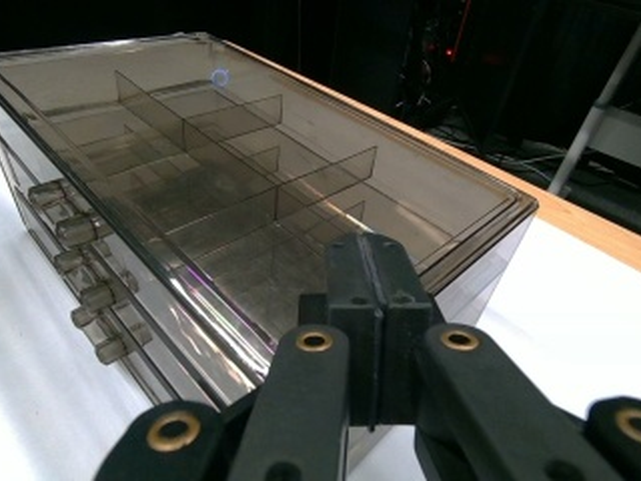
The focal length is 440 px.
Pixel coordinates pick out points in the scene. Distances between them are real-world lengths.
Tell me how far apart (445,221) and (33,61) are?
0.217 metres

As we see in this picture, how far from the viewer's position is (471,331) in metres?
0.073

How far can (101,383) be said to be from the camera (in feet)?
0.644

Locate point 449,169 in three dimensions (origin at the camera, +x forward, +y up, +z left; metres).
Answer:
(0.190, 0.031, -0.057)

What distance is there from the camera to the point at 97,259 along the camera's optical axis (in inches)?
6.32

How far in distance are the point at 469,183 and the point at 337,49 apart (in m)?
1.541

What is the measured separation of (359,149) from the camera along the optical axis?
0.744 feet

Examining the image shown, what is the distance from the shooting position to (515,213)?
16.1 centimetres

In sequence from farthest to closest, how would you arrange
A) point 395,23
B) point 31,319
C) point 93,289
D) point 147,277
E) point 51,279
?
point 395,23
point 51,279
point 31,319
point 93,289
point 147,277

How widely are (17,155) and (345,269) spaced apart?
0.184 meters

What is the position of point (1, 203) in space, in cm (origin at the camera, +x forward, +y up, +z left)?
(28.2, 2.4, 20.9)

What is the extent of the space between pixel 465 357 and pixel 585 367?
216 millimetres

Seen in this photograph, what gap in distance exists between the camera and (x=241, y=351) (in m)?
0.083

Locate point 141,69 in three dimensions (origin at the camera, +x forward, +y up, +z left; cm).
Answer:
(25.8, 10.2, 10.7)

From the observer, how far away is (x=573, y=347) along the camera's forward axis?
0.808 feet

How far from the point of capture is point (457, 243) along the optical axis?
5.49 inches

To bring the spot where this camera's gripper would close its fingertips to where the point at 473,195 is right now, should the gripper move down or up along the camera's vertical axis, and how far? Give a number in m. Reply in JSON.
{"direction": "up", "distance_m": 0.028}

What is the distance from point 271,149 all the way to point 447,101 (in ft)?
6.323

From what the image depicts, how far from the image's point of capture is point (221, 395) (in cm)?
9.7

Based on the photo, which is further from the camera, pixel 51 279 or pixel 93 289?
pixel 51 279

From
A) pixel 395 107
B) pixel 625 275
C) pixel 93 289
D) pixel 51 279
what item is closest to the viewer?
pixel 93 289

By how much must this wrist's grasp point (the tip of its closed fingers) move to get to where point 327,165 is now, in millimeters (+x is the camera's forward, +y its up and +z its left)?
(134, 51, 5)

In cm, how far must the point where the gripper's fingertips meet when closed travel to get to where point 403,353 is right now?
3.5

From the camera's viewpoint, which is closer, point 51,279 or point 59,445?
point 59,445

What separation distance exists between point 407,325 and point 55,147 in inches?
5.72

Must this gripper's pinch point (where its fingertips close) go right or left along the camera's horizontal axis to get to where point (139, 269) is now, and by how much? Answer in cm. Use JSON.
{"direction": "left", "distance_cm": 6.2}

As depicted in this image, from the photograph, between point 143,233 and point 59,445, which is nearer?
point 143,233
